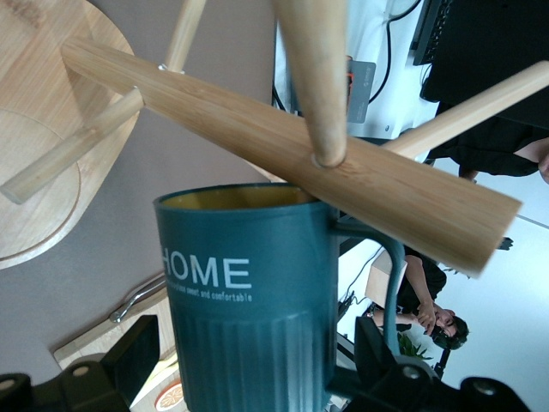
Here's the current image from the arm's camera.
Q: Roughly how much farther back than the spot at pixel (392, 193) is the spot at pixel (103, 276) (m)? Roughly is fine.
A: roughly 0.26m
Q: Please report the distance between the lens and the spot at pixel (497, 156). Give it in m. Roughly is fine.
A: roughly 1.41m
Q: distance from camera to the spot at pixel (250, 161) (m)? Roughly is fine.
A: roughly 0.14m
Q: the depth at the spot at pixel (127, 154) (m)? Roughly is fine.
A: roughly 0.31m
